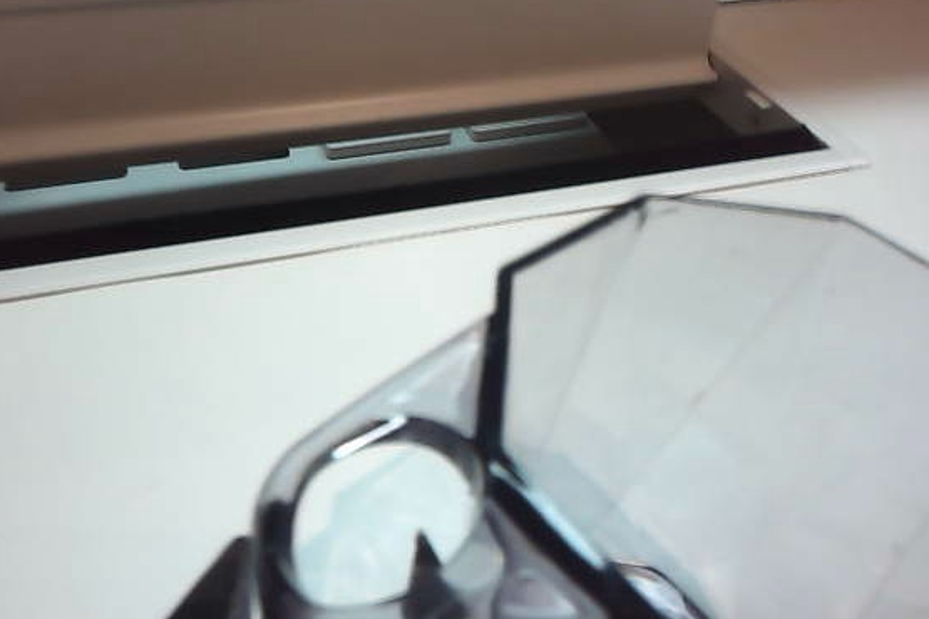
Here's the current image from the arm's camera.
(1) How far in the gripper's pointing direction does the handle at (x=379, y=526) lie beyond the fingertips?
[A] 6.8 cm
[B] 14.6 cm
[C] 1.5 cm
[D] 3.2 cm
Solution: [A]
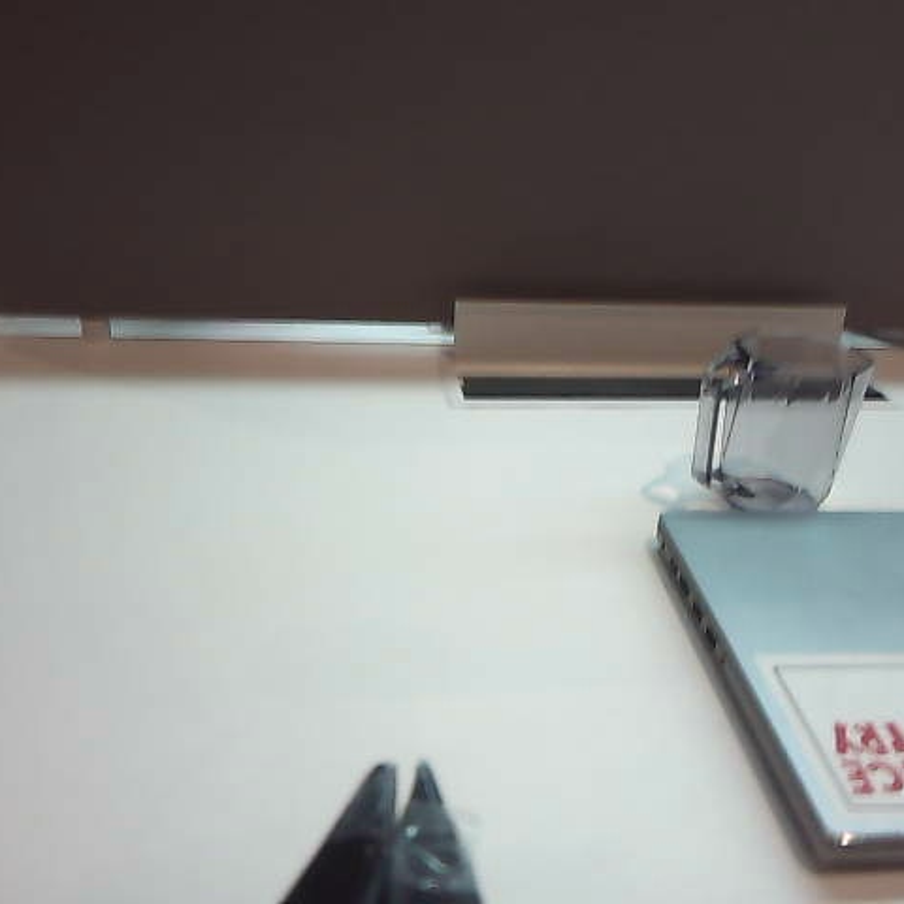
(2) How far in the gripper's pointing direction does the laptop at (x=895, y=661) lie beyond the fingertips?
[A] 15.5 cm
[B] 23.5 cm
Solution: [B]
